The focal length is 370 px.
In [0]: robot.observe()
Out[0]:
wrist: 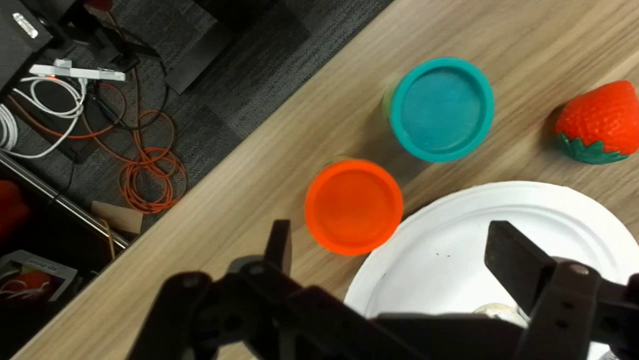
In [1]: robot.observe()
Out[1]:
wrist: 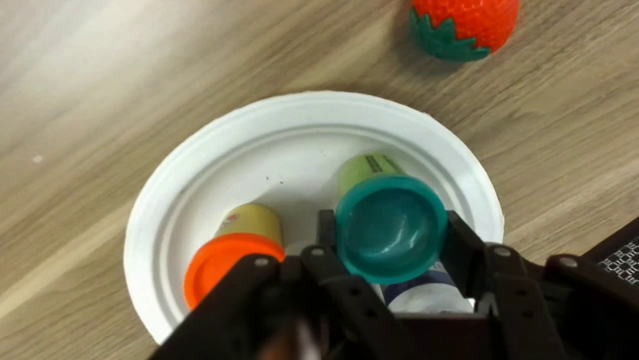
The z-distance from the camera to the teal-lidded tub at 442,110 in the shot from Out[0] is 18.4 centimeters.
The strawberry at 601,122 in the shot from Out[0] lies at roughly 20.2 centimeters from the camera.
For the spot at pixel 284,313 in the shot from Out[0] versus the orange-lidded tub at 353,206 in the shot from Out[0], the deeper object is the orange-lidded tub at 353,206 in the shot from Out[0].
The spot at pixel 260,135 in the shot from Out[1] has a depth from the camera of 18.7 centimeters.
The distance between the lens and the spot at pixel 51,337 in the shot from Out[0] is 25.7 centimeters.
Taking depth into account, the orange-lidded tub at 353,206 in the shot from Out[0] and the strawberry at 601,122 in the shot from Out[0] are 14.6 centimeters apart.
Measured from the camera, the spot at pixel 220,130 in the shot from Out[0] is 128.9 centimeters away.
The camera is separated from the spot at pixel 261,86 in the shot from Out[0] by 125.7 centimeters.
